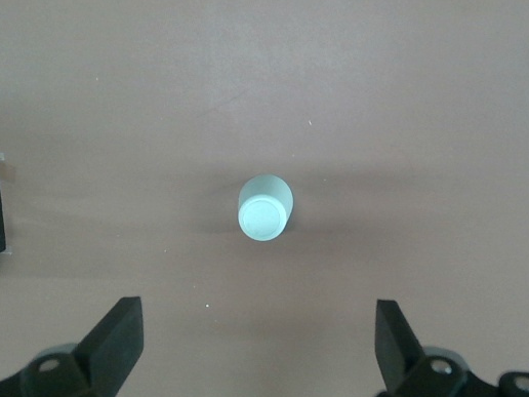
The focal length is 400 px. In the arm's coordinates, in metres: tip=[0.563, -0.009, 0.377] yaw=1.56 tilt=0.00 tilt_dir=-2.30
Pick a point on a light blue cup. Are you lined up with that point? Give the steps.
Light blue cup: pixel (265, 196)
Where the gripper would land: (279, 177)
Offset right in the picture: about -0.016 m
Offset up in the picture: about -0.011 m
Picture right, in the arm's axes = (cos(yaw), sin(yaw)) = (cos(1.56), sin(1.56)) = (0.011, 1.000)
Picture up, in the arm's axes = (-sin(yaw), cos(yaw)) = (-1.000, 0.011)
Move = offset right * picture right + offset up * picture up = -0.016 * (0.011, 1.000) + (-0.011) * (-1.000, 0.011) = (0.011, -0.016) m
New position = tip + move = (0.563, -0.009) + (0.011, -0.016) = (0.574, -0.025) m
Distance to move = sqrt(0.011^2 + (-0.016)^2) = 0.019 m
Lined up (within 0.02 m)? 0.019 < 0.02, so yes
